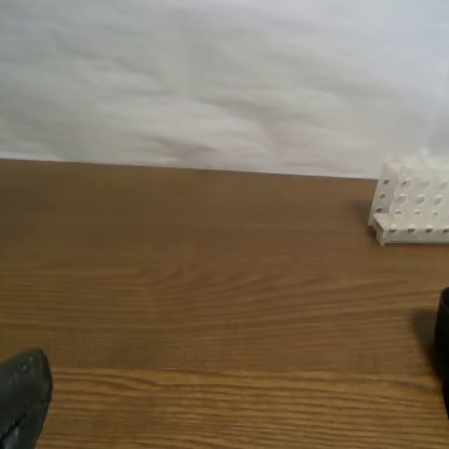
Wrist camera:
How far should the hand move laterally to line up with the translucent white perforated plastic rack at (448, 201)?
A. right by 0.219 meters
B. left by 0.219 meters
A.
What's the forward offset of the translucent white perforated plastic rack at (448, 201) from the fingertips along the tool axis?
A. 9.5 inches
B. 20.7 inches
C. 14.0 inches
C.
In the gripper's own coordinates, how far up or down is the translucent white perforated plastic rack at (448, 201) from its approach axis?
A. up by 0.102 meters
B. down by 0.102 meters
B.
